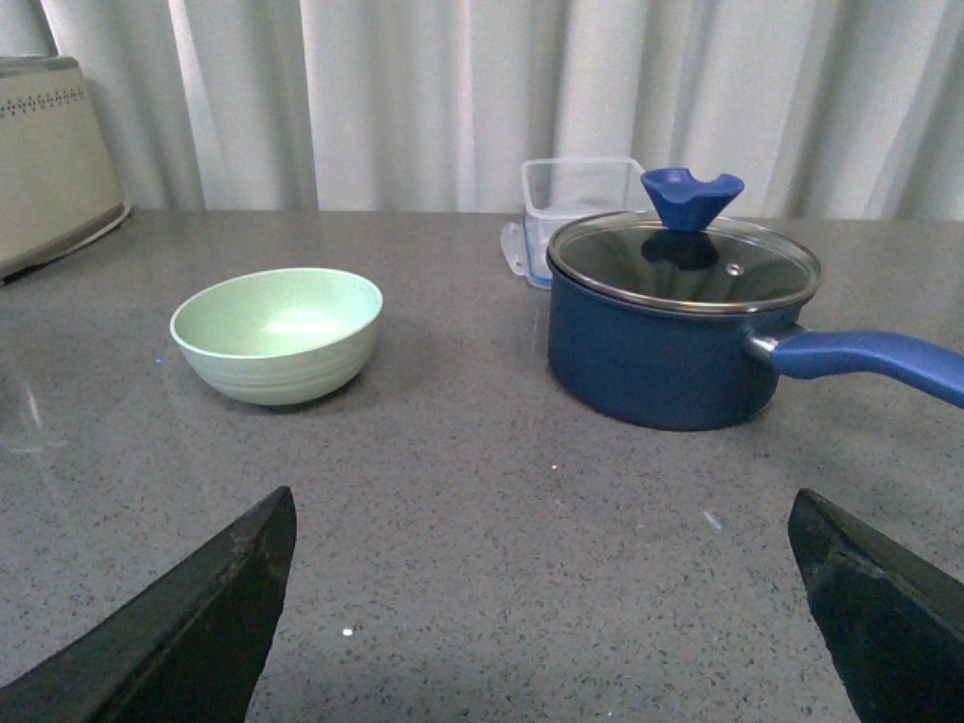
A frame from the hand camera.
Hit the long blue handle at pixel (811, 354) sideways toward the farthest side edge of the frame. Which way is that, right or left? -> left
If you had to point to where the long blue handle is, would you point left or right of centre? -> right
